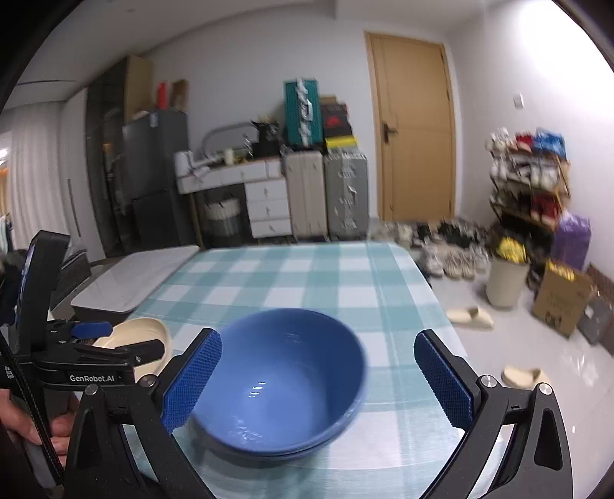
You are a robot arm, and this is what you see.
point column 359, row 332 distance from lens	0.4 meters
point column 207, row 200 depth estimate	2.2 meters
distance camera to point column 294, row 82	1.4 meters
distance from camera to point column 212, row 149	2.0 meters
